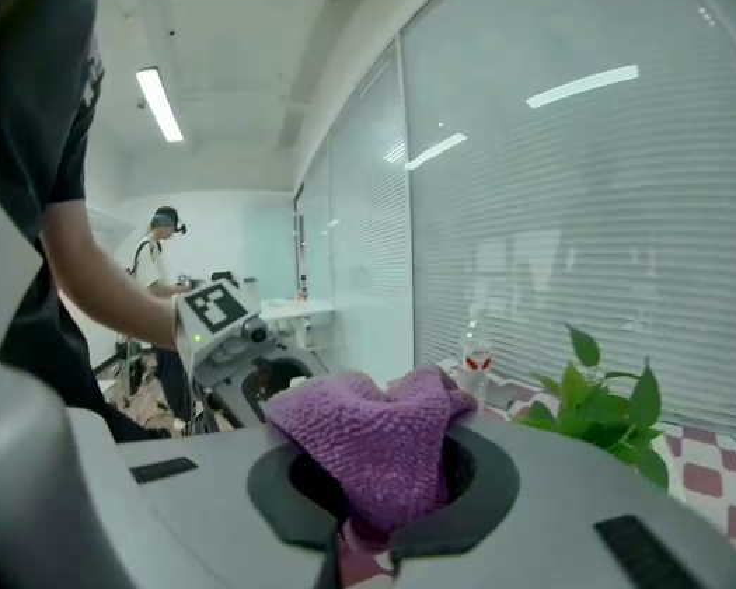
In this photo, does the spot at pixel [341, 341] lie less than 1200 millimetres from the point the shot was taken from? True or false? false
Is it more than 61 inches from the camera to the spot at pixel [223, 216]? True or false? true
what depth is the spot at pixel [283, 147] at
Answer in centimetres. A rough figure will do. That's 286 centimetres.
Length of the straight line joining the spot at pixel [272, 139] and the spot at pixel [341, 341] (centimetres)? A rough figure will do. approx 313 centimetres
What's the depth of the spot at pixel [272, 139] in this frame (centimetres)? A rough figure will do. I'd say 269 centimetres.
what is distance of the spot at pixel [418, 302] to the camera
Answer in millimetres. Depth: 863 millimetres.
